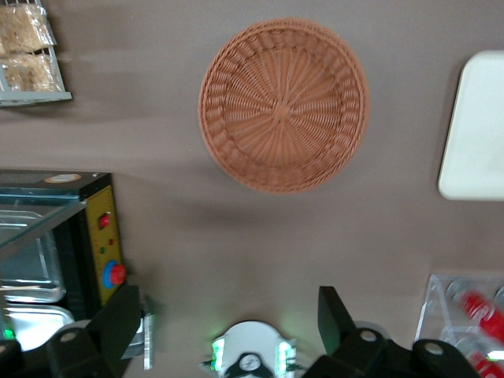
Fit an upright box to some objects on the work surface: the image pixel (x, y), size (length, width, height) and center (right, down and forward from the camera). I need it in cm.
- round wicker basket: [283, 104], [28.5, 28.1, 5.9], [5.3, -13.9, 55.4] cm

